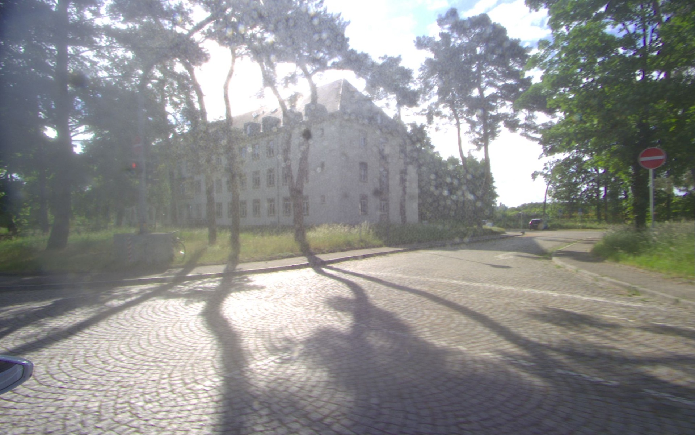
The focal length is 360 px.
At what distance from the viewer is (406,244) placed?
20.9m

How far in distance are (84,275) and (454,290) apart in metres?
10.2

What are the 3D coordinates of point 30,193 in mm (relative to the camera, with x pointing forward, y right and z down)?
(42065, -37576, -3468)

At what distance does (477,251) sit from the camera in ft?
55.8

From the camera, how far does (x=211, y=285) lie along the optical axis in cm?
862

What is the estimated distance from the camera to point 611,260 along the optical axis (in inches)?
456

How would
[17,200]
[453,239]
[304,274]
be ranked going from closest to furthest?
[304,274]
[453,239]
[17,200]

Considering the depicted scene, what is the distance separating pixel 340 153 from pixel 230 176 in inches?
882

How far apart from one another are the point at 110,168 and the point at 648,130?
905 inches

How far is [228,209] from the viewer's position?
5013 centimetres

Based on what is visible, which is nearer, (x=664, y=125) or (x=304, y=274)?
(x=304, y=274)

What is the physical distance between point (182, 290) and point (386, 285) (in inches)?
181

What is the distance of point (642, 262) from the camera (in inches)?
393

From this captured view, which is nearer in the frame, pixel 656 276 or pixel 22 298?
pixel 22 298

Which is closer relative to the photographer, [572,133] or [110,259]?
[110,259]

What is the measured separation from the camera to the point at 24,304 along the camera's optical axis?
6.50 meters

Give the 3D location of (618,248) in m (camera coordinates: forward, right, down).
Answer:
(12.46, 9.49, 0.83)

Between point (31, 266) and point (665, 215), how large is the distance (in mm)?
93625

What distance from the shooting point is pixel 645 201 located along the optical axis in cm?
1435

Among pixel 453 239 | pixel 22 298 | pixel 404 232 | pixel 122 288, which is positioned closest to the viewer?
pixel 22 298

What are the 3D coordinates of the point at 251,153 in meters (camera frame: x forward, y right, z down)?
(46.38, -12.57, -8.85)

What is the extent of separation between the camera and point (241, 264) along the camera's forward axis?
488 inches

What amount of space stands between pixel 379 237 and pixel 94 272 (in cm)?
1342
